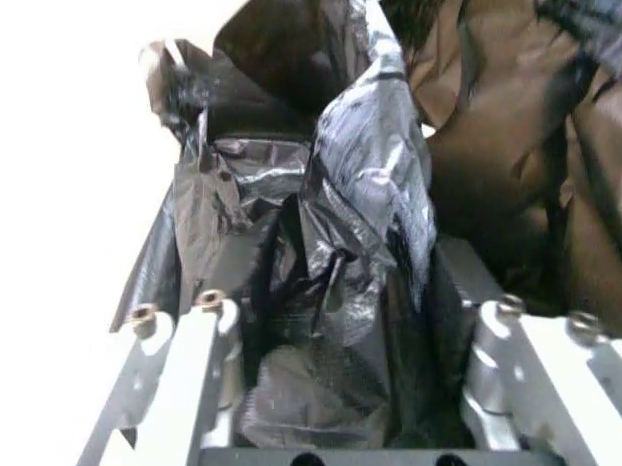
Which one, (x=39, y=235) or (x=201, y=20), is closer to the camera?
(x=39, y=235)

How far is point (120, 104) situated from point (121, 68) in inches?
1.06

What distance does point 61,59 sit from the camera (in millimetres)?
262

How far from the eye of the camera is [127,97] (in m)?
0.276

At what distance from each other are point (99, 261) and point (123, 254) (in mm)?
16

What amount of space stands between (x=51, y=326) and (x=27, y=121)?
4.66 inches

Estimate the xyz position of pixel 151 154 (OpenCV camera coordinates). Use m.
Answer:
(-0.134, -0.050, 0.272)

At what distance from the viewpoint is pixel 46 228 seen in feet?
0.759

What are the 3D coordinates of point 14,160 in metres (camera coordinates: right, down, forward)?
(-0.215, -0.039, 0.233)

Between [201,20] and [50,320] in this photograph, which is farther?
[201,20]

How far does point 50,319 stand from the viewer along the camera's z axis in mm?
220

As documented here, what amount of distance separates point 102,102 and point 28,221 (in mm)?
89

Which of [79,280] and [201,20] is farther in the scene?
[201,20]

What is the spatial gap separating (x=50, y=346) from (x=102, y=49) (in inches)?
7.28

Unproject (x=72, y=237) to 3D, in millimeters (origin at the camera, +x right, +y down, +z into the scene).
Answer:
(-175, 2, 236)

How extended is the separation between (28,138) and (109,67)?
7.4 cm

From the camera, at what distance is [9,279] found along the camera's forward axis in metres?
0.217

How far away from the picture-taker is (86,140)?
255mm

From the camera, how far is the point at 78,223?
0.788ft

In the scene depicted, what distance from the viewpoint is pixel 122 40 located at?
285 millimetres

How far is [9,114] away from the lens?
0.239 m
